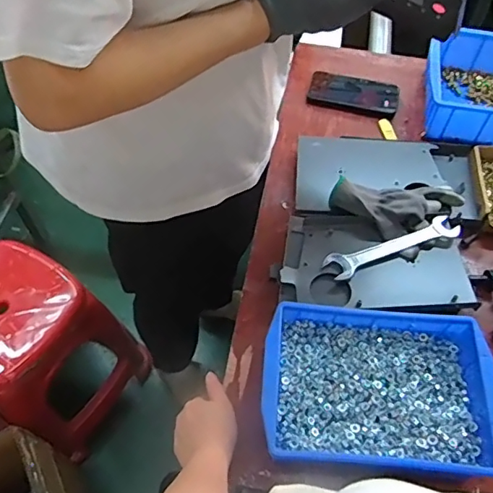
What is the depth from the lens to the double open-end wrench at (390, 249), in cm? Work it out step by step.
Opposite edges: (323, 272), (459, 224)
Actual span across the line of sight ≈ 19.6 cm
Apparent span = sqrt((459 - 323)^2 + (272 - 224)^2) = 144 px
Focal length ≈ 510 px
Depth = focal length * actual span / apparent span = 510 * 19.6 / 144 = 69.4 cm
